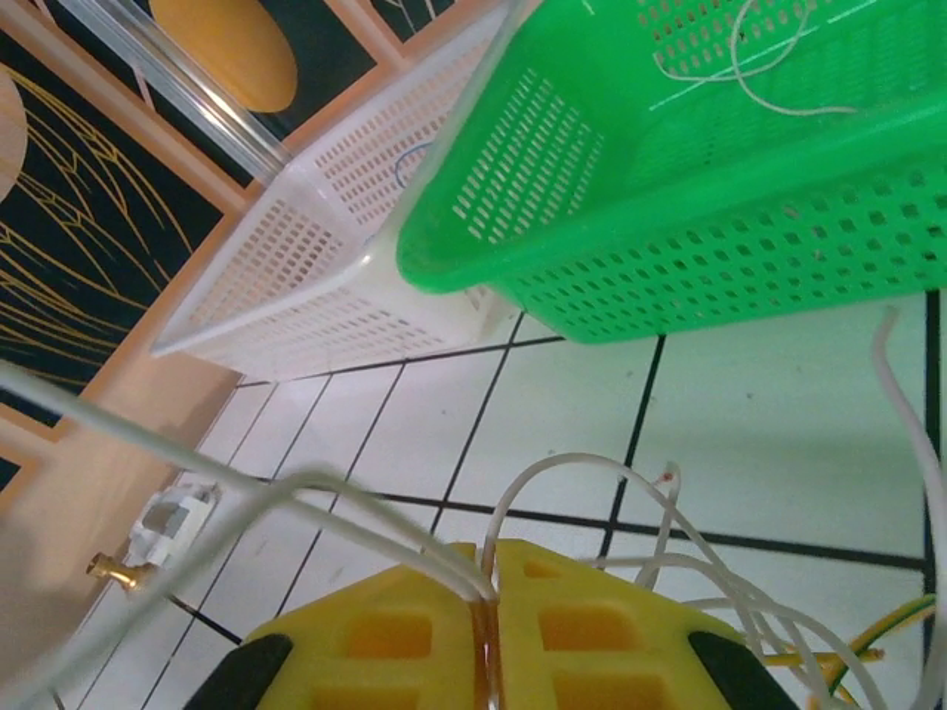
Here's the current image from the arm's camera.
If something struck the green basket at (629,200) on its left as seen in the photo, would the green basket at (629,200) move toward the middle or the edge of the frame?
the edge
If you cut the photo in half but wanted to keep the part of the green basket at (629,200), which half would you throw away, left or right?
left
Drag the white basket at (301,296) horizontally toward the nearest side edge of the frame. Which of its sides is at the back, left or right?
right
